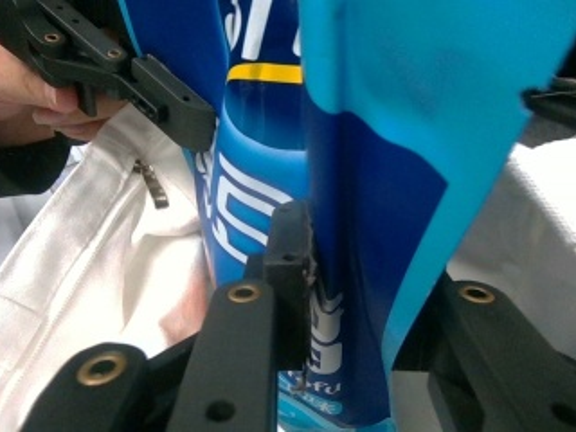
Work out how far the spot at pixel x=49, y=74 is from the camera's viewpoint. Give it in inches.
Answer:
6.9
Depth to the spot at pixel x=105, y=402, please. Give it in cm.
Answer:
5.2
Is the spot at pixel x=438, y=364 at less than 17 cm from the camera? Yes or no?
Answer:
Yes.
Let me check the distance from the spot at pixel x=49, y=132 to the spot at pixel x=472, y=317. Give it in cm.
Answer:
28.0
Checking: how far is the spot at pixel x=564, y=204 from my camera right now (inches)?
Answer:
3.1
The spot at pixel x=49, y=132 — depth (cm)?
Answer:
26.0
